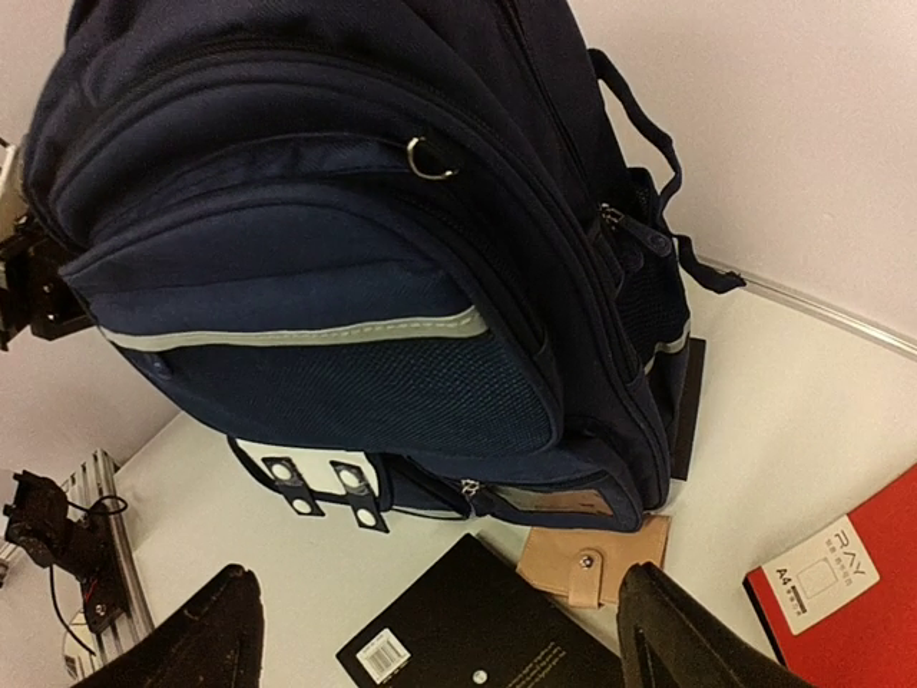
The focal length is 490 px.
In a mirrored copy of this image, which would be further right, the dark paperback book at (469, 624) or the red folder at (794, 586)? The dark paperback book
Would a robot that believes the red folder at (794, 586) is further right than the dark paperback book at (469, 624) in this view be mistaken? No
